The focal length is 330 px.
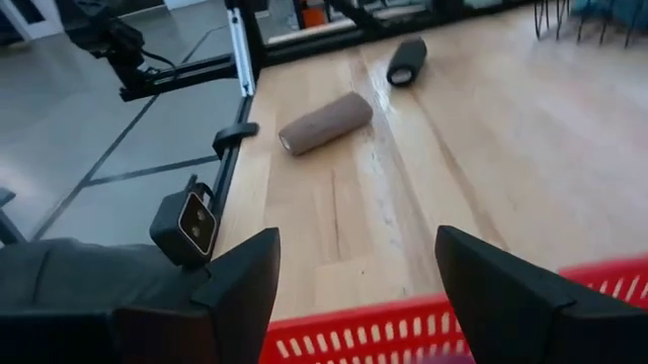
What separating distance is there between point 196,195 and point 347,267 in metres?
0.14

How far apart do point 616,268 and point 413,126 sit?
24.4 centimetres

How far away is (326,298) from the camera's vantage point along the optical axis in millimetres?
231

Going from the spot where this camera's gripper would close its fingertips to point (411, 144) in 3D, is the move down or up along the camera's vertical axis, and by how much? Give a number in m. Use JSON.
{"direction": "up", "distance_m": 0.061}

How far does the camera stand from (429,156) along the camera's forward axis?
1.063 feet

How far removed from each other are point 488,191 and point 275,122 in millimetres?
282

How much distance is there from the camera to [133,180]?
2.01 meters

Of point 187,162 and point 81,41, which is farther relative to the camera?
point 187,162

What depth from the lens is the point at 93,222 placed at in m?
1.76

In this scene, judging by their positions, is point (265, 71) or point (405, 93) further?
point (265, 71)

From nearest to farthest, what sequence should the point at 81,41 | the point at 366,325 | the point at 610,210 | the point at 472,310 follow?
the point at 472,310 < the point at 366,325 < the point at 610,210 < the point at 81,41

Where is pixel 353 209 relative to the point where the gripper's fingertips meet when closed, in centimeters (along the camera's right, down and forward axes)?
(1.4, 0.5, 18.2)

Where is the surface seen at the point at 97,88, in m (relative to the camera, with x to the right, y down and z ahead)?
(-2.475, -1.036, 3.517)

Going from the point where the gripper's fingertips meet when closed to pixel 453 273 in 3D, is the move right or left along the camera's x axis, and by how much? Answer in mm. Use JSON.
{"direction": "right", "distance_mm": 26}

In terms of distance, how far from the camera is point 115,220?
5.706 feet

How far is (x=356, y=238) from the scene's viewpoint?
266 mm

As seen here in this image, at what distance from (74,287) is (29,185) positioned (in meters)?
2.41

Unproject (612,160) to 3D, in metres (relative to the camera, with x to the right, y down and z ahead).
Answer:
(0.238, -0.020, 0.269)

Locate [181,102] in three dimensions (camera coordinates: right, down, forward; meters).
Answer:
(-1.250, -0.706, 2.829)

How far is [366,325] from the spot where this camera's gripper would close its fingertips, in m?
0.07

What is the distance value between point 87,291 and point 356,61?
0.55m

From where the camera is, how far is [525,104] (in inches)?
13.94

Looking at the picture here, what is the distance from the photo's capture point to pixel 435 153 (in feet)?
1.07

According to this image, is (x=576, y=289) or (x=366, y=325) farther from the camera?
(x=366, y=325)

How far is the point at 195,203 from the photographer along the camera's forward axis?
27.8cm

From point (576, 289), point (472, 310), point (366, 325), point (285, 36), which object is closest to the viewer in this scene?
point (576, 289)

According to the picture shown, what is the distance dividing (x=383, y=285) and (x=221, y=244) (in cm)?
15.0
